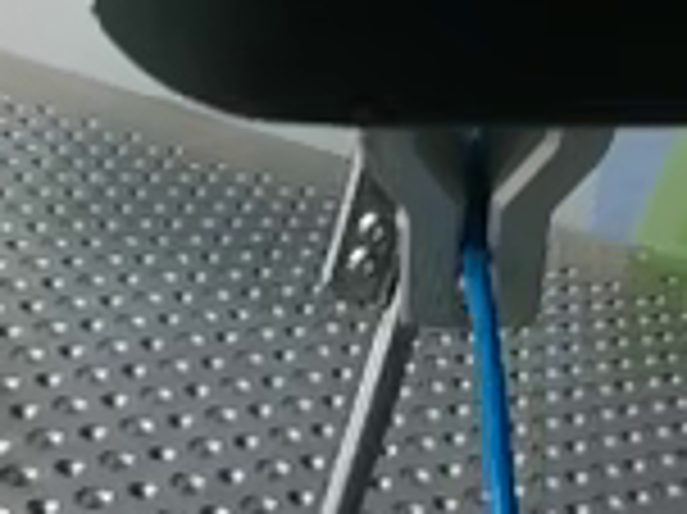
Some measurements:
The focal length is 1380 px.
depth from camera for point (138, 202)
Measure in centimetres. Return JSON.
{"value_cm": 54.4}

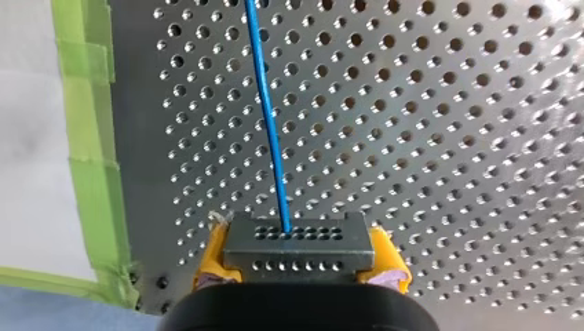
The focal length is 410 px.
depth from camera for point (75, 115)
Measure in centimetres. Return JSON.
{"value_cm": 30.9}

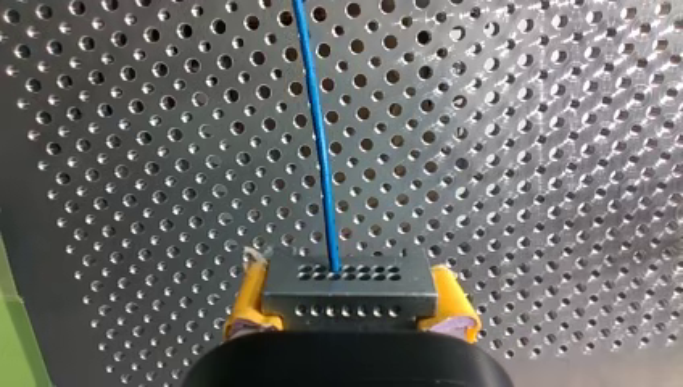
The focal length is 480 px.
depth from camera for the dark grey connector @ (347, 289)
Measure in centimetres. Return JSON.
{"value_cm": 11.4}

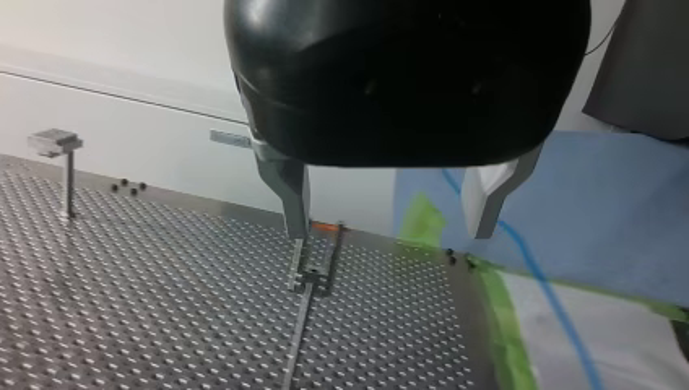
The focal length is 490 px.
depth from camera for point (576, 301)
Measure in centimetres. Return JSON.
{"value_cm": 72.3}

